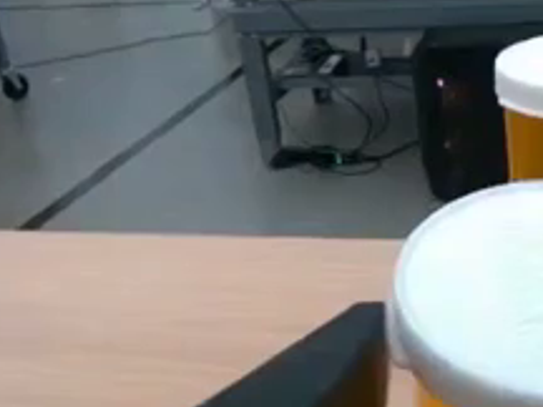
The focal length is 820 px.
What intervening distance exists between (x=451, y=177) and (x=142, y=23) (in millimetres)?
2961

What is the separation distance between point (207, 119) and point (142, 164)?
0.426 meters

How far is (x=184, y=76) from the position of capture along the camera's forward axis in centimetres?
394.2

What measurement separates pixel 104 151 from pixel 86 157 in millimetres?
64

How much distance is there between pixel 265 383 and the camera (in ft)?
0.271

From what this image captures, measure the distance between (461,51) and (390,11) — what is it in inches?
19.60

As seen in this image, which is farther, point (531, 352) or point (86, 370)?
point (86, 370)

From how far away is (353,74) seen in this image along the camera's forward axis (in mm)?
2944

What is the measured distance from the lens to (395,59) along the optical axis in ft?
9.647

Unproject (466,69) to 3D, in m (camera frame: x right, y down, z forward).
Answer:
(0.526, -0.368, 2.173)

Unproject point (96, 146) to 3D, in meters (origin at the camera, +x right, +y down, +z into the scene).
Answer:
(-0.620, -0.212, 3.293)

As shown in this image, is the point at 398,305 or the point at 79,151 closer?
the point at 398,305

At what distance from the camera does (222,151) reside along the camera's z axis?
3067mm

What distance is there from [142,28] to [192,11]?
36.9 cm

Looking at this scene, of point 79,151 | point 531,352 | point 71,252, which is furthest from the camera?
point 79,151

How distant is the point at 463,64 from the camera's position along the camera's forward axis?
216.8 cm

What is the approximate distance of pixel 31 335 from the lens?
0.775ft

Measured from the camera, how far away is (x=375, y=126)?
2.894 m

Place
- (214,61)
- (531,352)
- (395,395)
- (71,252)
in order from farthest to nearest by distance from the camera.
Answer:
(214,61), (71,252), (395,395), (531,352)

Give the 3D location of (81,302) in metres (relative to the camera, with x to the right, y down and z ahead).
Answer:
(-0.050, 0.027, 0.246)

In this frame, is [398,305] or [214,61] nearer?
[398,305]

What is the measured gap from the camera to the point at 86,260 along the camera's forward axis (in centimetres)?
26.8

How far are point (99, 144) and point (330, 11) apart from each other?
110.8 centimetres
